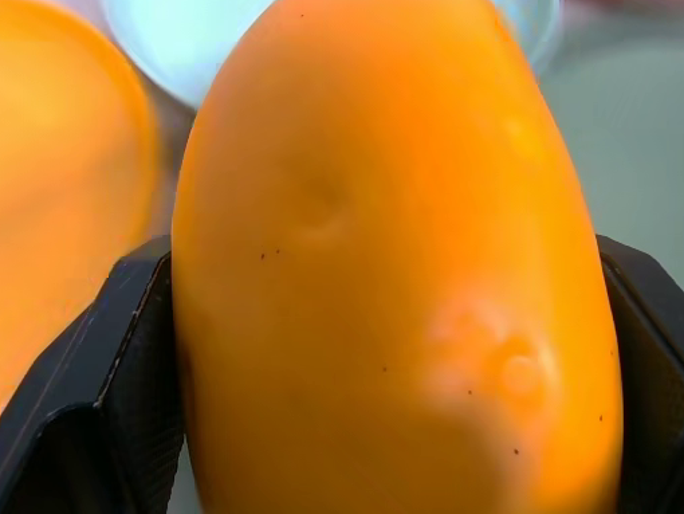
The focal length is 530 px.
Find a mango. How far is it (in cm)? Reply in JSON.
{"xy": [390, 261], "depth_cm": 5.9}
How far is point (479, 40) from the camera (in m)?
0.069
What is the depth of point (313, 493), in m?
0.061
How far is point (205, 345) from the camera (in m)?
0.067
